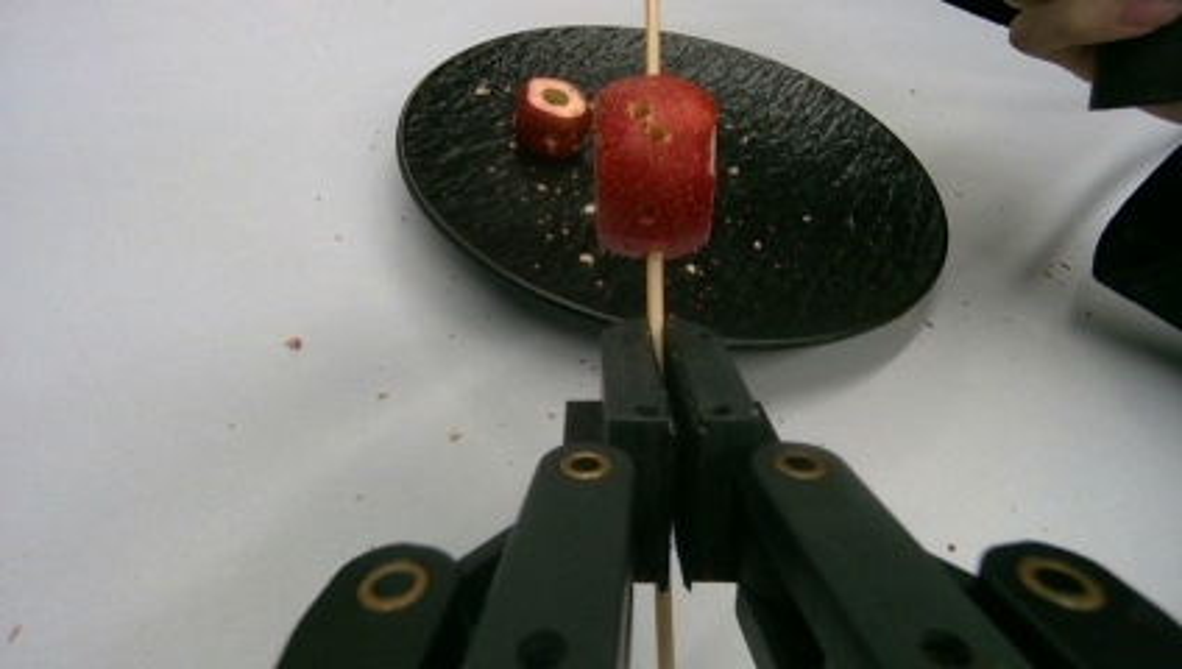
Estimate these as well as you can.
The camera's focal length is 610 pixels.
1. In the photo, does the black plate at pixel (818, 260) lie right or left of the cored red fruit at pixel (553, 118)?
Right
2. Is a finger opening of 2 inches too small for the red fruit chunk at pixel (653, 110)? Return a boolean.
False
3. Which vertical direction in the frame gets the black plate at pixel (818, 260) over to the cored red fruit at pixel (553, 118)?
Up
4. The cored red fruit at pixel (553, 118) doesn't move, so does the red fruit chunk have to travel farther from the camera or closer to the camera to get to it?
Farther
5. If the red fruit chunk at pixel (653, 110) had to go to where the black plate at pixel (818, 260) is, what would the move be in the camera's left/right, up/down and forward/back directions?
Right: 2.8 inches; down: 0.3 inches; forward: 4.8 inches
